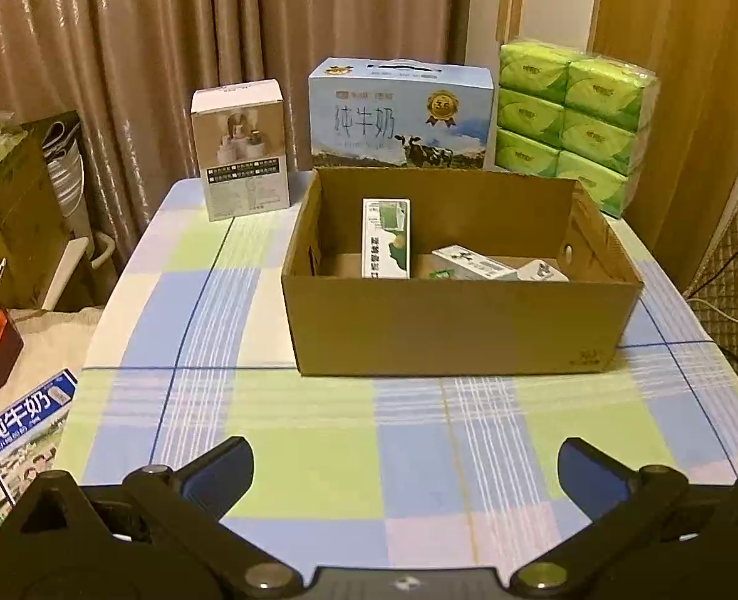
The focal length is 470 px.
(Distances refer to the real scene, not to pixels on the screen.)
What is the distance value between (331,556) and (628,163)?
2.230 feet

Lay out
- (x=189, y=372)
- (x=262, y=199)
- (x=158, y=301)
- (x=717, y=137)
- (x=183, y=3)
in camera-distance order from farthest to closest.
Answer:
(x=183, y=3), (x=717, y=137), (x=262, y=199), (x=158, y=301), (x=189, y=372)

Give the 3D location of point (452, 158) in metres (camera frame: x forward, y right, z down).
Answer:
(0.677, 0.122, -0.215)

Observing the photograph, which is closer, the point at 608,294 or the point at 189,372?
the point at 608,294

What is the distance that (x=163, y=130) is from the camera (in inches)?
59.01

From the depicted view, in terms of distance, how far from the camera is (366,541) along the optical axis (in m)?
0.336

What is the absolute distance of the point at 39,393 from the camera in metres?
0.648

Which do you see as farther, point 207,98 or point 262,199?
point 262,199

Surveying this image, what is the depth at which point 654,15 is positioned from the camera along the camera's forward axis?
610mm

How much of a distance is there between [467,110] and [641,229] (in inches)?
22.42

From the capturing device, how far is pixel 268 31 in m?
1.302

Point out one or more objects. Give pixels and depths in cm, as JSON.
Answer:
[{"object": "blue milk carton", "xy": [400, 112], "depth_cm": 64.3}]

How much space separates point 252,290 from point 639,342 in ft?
1.579

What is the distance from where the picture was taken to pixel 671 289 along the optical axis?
569 mm

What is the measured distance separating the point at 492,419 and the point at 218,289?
365 millimetres

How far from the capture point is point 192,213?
713 mm

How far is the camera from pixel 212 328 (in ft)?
1.715

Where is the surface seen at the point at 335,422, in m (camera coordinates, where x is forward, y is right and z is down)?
(0.429, -0.033, 0.114)
